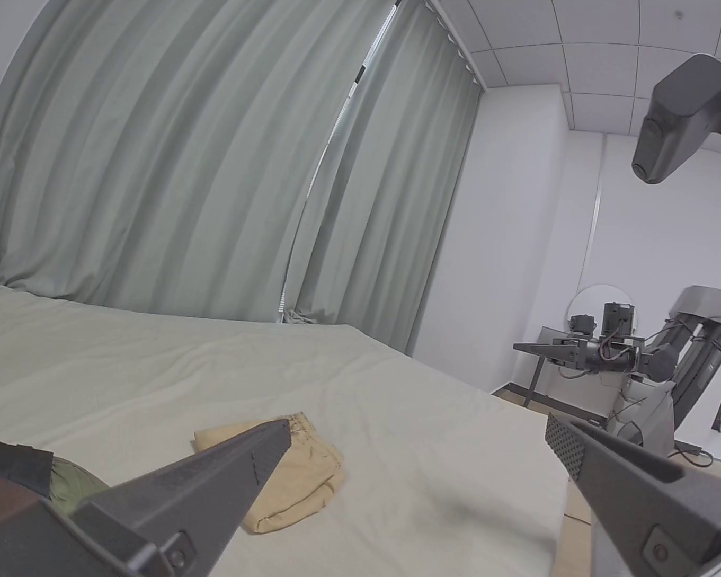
1. Quick one: the spot at <374, 63> nearer the lens than the spot at <557, 75>?
Yes
2. Quick one: the spot at <296, 229> nearer the lens than the spot at <285, 120>?
No
3. Quick one: the spot at <655, 209> nearer the lens than the spot at <263, 267>?
No
4. Estimate the real-world distance between the spot at <655, 209> and the spot at <304, 86>. Report lengths in m.
3.20
5. Distance of the spot at <304, 86> from the lens? Report lengths in m.
1.23
6. The spot at <285, 120> and the spot at <557, 75>: distance? Report lengths in m.
2.41
7. How far is the spot at <263, 267> away from the spot at <374, 63>? Report lengths in m.
1.40
